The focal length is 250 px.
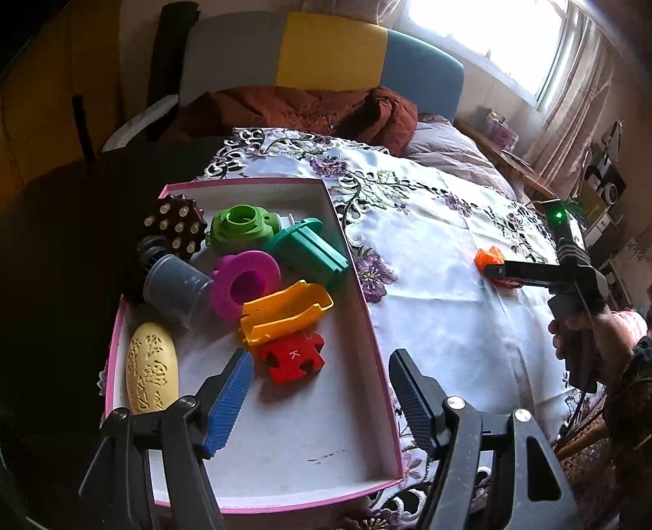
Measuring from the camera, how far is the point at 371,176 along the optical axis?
37.0 cm

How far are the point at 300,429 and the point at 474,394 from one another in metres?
0.163

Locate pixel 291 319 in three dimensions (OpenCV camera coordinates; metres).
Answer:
(-0.020, 0.024, 0.173)

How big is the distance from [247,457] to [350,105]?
0.792 meters

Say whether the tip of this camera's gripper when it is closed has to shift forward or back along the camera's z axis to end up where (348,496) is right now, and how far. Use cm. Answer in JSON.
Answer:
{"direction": "back", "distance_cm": 2.2}

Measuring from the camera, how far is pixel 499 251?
0.316 metres

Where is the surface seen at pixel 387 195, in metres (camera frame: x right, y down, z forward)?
(0.098, -0.131, 0.343)

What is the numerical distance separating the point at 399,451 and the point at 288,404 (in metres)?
0.083

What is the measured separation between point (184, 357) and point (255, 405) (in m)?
0.065

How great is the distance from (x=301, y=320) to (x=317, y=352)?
0.084 ft

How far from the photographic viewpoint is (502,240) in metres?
0.370

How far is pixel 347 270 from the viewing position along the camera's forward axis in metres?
0.210

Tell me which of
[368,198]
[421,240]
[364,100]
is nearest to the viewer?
[421,240]

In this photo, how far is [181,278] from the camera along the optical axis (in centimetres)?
15.6

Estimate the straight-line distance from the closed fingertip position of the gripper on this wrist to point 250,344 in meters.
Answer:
0.062

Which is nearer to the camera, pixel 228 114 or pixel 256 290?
pixel 256 290

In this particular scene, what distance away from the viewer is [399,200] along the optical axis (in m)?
0.342

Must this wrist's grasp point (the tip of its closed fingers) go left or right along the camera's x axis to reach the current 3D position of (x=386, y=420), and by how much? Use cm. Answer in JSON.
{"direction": "right", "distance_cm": 4.4}

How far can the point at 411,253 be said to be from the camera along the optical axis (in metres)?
0.279

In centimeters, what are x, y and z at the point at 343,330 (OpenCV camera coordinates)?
(1.8, 3.7, 20.3)

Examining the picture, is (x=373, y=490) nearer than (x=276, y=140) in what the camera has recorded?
Yes

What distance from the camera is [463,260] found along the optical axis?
301 mm

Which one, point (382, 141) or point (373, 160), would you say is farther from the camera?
point (382, 141)

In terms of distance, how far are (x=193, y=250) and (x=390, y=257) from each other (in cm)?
19.9

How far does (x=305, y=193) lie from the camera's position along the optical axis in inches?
10.99

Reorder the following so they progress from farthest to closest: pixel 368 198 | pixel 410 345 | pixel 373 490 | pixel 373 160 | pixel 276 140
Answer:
pixel 373 160 → pixel 276 140 → pixel 368 198 → pixel 410 345 → pixel 373 490

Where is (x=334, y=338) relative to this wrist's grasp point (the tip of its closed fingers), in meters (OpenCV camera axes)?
(0.011, 0.008, 0.068)
